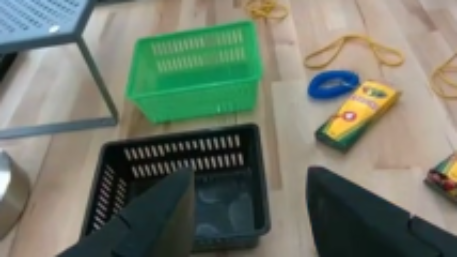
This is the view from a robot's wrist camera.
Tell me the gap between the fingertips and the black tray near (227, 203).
27.1 centimetres

